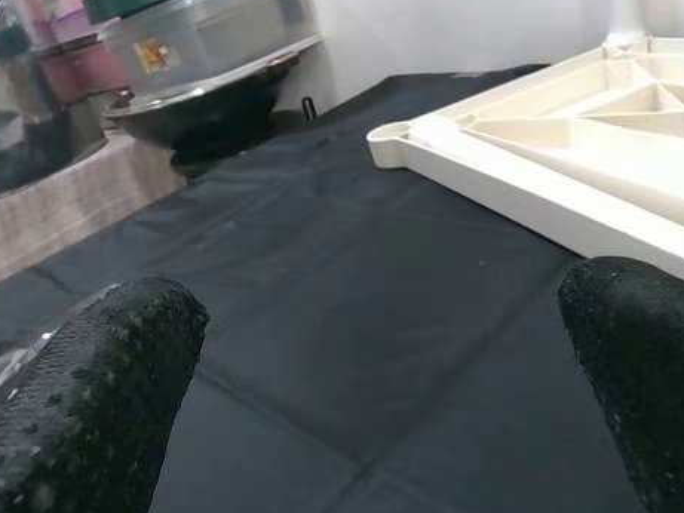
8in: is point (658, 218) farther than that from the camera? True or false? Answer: true
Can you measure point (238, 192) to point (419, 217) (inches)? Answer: It's about 10.8in.
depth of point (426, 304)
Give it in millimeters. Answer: About 413mm from the camera.
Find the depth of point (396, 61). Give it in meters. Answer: About 1.025m from the camera.
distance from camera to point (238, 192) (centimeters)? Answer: It's roughly 72.6cm from the lens.
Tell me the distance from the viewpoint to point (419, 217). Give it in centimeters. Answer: Point (419, 217) sits about 53.6cm away.
